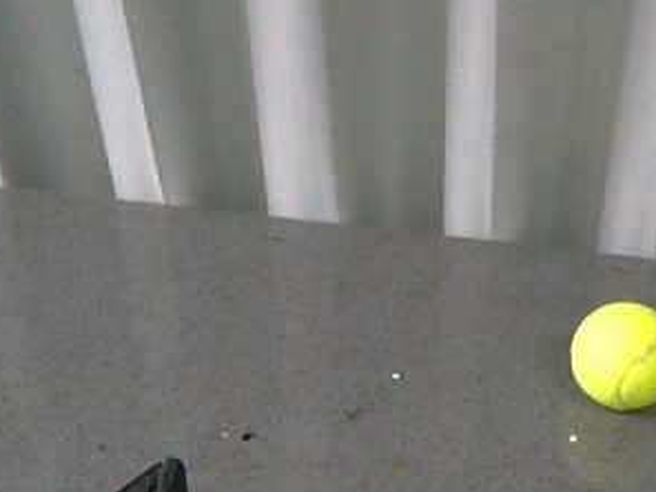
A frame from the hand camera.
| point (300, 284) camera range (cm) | 69 |
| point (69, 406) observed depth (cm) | 56 |
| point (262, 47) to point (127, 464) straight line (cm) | 36 |
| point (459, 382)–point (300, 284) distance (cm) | 17 |
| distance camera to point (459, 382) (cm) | 56 |
